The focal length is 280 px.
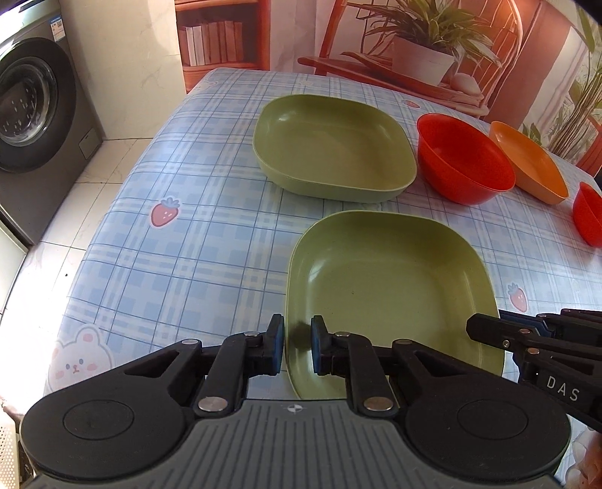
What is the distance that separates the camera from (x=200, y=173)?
0.24m

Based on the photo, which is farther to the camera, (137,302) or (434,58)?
(434,58)

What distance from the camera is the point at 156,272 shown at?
0.19 metres

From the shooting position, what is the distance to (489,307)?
6.13 inches

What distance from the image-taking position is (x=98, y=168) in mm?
949

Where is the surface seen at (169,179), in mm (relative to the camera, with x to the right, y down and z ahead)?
(-116, -69, 235)

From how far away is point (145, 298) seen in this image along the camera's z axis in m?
0.18

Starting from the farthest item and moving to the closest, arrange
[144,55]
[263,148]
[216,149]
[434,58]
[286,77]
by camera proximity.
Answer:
[144,55]
[434,58]
[286,77]
[216,149]
[263,148]

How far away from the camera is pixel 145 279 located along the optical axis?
0.600 ft

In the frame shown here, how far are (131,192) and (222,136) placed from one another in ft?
0.37

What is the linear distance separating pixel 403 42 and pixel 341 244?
51.6 centimetres

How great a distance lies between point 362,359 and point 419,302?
116 mm

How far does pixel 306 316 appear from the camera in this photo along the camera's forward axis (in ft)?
0.53

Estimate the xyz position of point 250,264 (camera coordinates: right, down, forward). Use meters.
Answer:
(-0.032, 0.007, 0.197)

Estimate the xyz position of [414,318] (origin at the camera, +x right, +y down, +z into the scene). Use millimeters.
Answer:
(81, 44, 175)

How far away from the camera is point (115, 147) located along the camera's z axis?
1.02 m

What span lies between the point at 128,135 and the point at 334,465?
1.40 meters

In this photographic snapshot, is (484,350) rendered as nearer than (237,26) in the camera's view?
Yes

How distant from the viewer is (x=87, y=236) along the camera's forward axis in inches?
30.92

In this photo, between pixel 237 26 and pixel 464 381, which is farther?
pixel 237 26

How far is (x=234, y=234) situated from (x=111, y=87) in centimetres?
115.3

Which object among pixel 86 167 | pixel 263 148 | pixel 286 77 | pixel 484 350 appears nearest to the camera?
pixel 484 350

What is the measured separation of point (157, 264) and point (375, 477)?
7.66 inches
